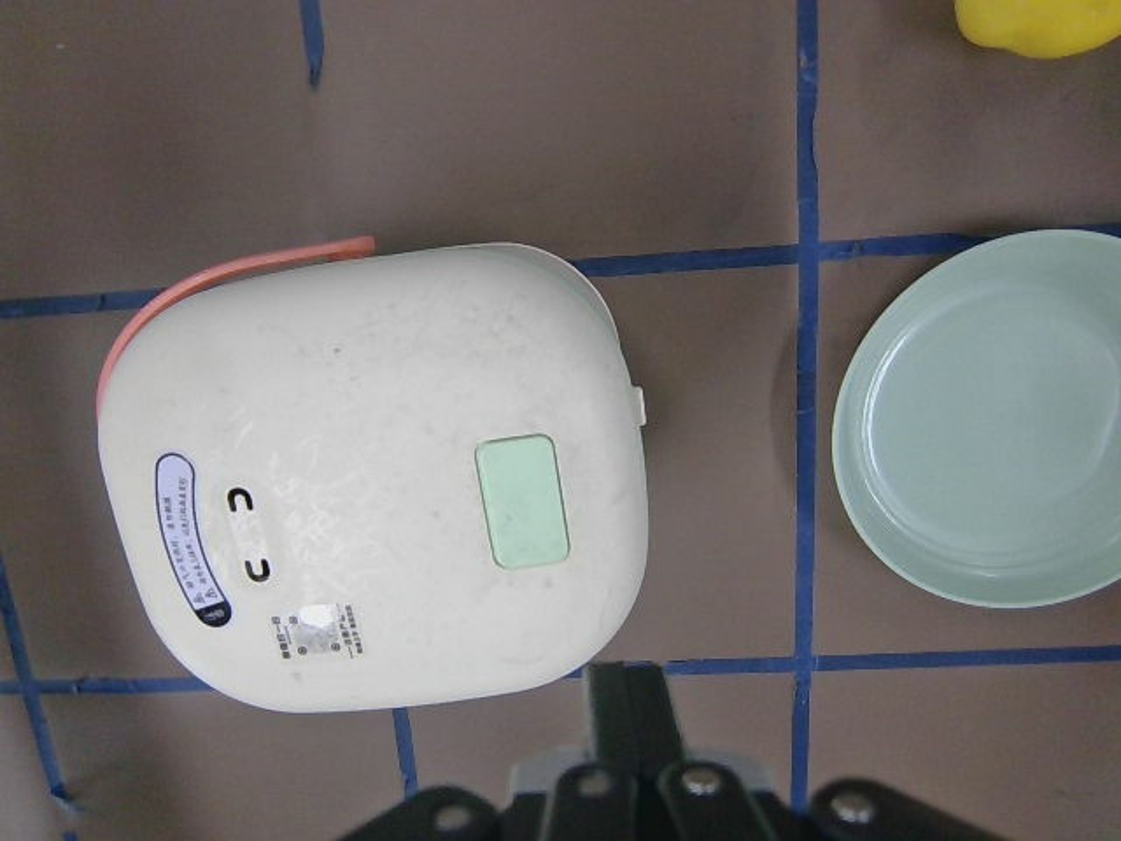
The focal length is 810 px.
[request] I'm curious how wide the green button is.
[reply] 2.5cm
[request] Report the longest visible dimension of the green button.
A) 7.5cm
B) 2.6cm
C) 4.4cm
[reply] C) 4.4cm
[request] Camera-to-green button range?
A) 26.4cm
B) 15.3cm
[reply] A) 26.4cm
